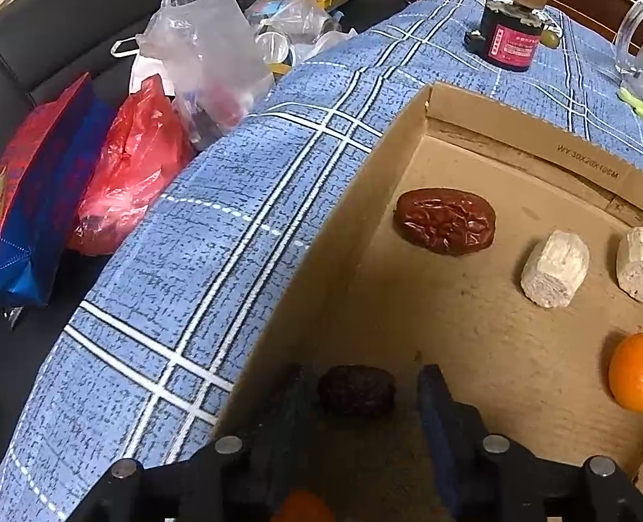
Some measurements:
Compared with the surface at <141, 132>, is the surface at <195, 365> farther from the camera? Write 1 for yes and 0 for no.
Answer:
0
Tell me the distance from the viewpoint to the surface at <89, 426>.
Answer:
11.1 centimetres
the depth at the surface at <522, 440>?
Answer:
11.2 centimetres
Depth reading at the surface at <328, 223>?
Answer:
12.4 centimetres
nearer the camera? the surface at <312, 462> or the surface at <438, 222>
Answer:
The surface at <312, 462>
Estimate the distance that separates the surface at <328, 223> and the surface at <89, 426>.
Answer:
12.4 centimetres
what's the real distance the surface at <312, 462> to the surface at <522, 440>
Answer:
8.2 centimetres
